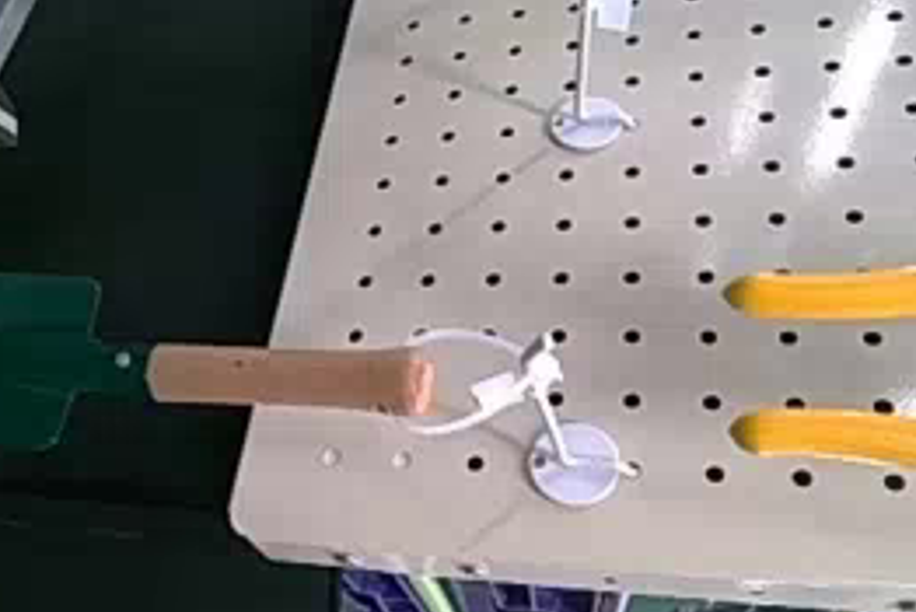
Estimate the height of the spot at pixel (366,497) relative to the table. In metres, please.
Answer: It's 0.040 m up.
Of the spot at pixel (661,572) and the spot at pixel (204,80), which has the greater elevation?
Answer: The spot at pixel (661,572) is higher.
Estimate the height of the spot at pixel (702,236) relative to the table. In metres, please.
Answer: Its height is 0.037 m.
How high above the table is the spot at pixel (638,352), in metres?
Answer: Its height is 0.040 m.
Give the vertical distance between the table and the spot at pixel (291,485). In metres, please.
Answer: It's 0.039 m up.
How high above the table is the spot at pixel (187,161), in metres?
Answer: It's 0.000 m up.
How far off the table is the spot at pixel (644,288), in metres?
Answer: Its height is 0.038 m.
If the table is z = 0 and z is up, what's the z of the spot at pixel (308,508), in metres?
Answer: It's 0.040 m up.
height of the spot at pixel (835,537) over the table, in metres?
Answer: Its height is 0.047 m.
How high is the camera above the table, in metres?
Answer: It's 0.319 m up.
